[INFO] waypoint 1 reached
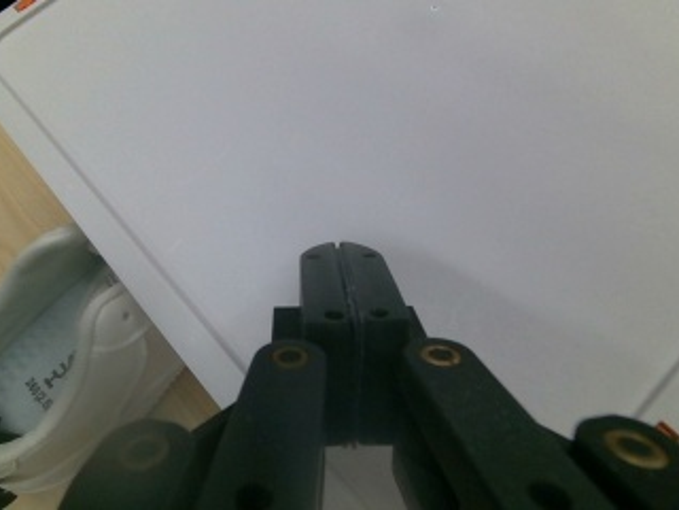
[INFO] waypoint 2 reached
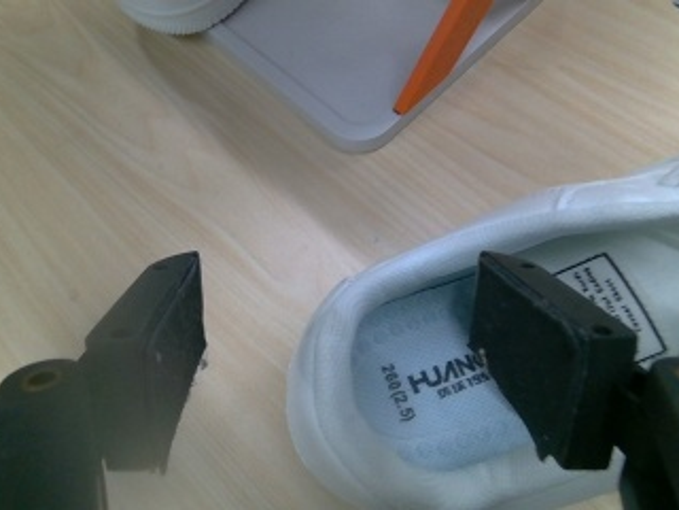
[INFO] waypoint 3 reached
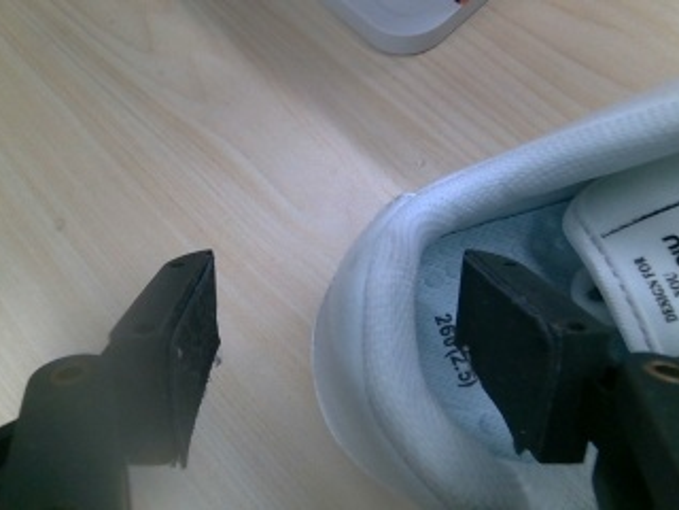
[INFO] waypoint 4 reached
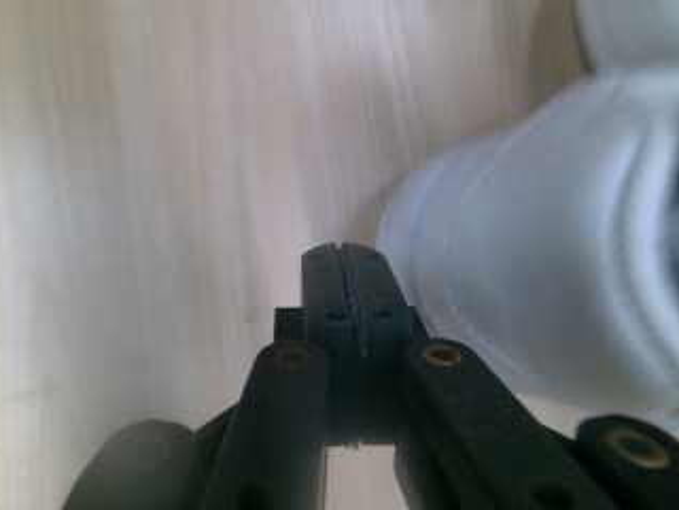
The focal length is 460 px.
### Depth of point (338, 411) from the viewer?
8.1 cm.

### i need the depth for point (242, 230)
18.1 cm.

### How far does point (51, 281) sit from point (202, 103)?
9.2 cm.

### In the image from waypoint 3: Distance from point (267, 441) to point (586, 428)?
12.6 cm.

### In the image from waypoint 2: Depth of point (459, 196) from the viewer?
24.2 cm.

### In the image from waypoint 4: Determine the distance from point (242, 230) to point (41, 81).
9.9 cm.

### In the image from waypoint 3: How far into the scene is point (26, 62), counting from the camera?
22.0 cm.

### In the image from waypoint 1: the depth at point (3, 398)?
22.6 cm.

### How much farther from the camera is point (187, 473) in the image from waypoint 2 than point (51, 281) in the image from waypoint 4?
3.4 cm.

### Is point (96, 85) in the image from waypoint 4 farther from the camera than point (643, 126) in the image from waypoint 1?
Yes.

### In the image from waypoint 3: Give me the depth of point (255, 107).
20.4 cm.

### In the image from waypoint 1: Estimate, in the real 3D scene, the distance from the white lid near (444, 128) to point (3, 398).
25.2 cm.

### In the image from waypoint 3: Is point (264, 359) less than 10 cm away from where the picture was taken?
No.

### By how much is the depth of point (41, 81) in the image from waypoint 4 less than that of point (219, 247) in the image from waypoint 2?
6.8 cm.

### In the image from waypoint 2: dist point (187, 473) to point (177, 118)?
19.3 cm.

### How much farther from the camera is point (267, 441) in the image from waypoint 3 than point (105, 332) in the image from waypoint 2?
10.5 cm.

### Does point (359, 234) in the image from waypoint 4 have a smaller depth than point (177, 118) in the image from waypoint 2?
Yes.

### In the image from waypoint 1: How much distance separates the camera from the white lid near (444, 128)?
13.8 cm.

